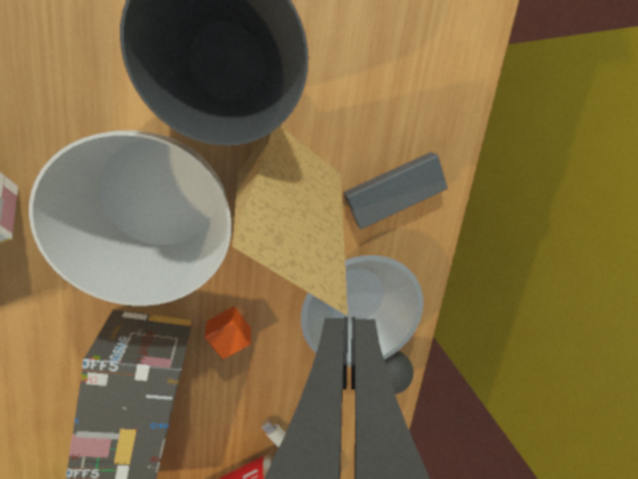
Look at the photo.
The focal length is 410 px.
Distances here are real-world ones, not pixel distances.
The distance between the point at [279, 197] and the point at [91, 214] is 14.6cm.
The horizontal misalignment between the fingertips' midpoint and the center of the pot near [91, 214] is 9.3cm.
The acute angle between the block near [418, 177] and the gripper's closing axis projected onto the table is 23°.
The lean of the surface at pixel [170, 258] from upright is 12°.
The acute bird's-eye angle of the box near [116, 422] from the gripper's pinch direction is 73°.
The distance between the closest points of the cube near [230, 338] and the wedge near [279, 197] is 9.5cm.
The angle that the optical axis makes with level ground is 67°.
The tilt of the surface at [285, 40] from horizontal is 81°.
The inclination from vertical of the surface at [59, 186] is 8°.
